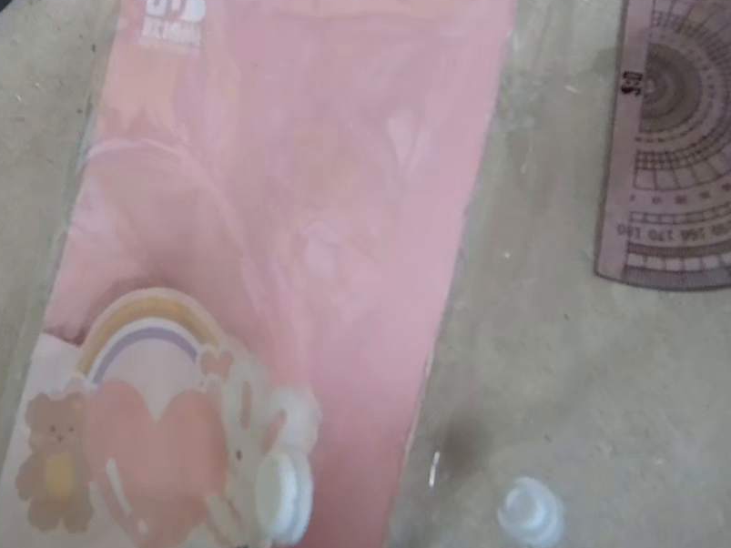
depth separation pixel 698,511 to pixel 592,12 = 40 mm
pixel 585,208 range from camera = 158 mm
viewer distance to pixel 605,363 = 146 mm
deeper of pixel 683,24 and pixel 489,319 = Pixel 683,24
pixel 75,36 z-depth = 175 mm
pixel 698,511 to pixel 585,208 straight line = 64 mm
distance pixel 592,12 to pixel 683,24 = 22 mm
pixel 605,363 ↔ pixel 489,319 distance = 25 mm
